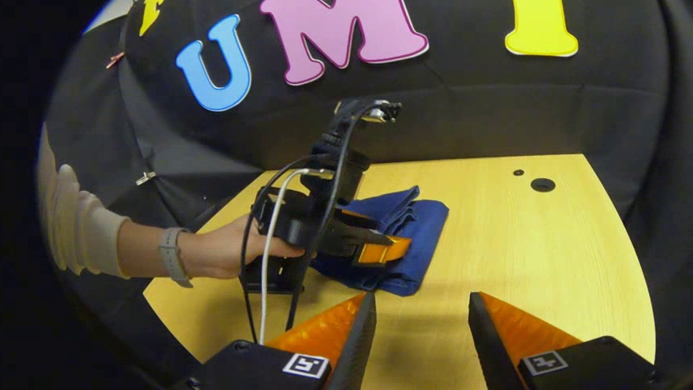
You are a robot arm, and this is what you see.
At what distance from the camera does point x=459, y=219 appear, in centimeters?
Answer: It's 43.5cm away.
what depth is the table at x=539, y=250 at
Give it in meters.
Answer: I'd say 0.291m.
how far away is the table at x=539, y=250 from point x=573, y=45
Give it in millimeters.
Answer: Just about 446mm.
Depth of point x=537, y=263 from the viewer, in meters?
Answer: It's 0.277m away.
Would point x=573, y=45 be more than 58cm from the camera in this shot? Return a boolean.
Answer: false
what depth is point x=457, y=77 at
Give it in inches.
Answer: Its depth is about 16.9in.
